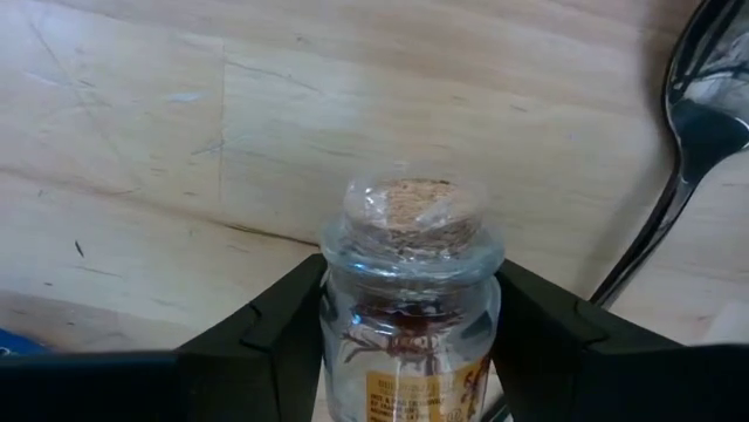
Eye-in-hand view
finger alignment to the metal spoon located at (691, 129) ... 63 mm to the right, then 42 mm up
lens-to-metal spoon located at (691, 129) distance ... 87 mm
